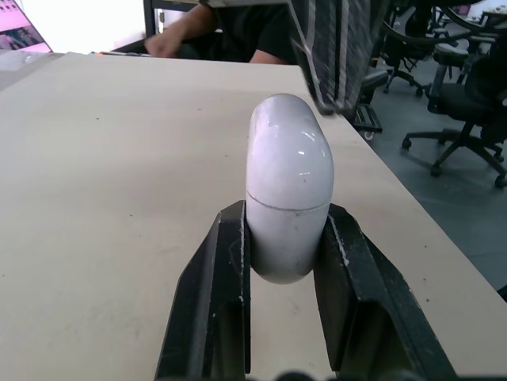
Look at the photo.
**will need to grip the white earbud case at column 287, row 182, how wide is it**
2.0 cm

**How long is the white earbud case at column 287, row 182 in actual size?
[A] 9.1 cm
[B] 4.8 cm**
[B]

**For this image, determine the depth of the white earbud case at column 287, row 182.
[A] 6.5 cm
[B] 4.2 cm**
[A]

